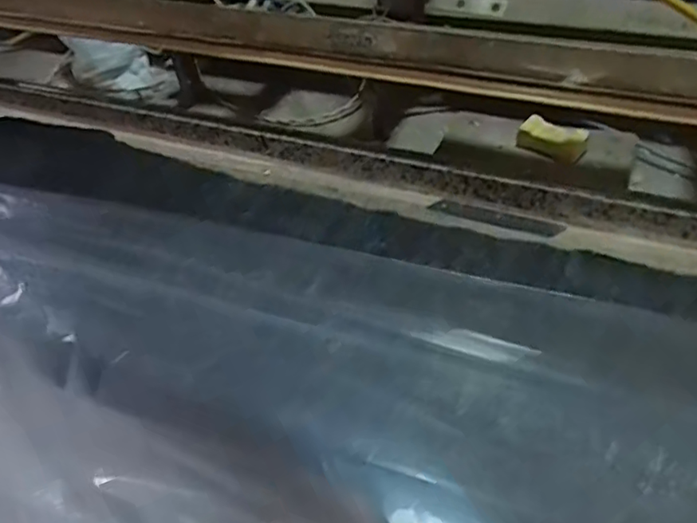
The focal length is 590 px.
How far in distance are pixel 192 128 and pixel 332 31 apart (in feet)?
0.563

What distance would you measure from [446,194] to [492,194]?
0.036 metres

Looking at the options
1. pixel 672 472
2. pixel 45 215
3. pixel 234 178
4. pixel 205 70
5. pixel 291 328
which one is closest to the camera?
pixel 672 472

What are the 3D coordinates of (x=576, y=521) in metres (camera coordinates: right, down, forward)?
(0.111, 0.127, 0.285)

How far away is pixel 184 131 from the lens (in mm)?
534

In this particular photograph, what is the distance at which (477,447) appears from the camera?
0.318 meters

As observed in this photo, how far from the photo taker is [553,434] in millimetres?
319

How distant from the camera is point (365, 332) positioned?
0.368 m

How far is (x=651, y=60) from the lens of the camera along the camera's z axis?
0.352 meters

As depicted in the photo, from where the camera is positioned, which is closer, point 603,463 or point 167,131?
point 603,463

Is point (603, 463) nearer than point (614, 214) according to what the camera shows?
Yes

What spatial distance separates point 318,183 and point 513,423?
254 millimetres

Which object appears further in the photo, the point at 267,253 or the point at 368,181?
the point at 368,181

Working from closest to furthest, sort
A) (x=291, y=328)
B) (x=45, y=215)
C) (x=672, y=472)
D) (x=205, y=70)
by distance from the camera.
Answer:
(x=672, y=472) → (x=291, y=328) → (x=45, y=215) → (x=205, y=70)

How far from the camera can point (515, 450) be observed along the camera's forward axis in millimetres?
314

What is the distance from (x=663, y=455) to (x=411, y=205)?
0.817 ft

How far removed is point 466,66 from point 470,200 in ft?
0.351

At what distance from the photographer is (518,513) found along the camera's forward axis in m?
0.290

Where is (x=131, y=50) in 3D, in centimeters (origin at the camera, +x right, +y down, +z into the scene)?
(-22.1, -21.6, 59.9)

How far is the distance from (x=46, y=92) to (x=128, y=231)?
0.840ft

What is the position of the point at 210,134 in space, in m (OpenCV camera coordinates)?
(-0.124, -0.115, 0.530)

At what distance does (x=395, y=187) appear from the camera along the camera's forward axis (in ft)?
1.569

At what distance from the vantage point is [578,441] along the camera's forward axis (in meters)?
0.314
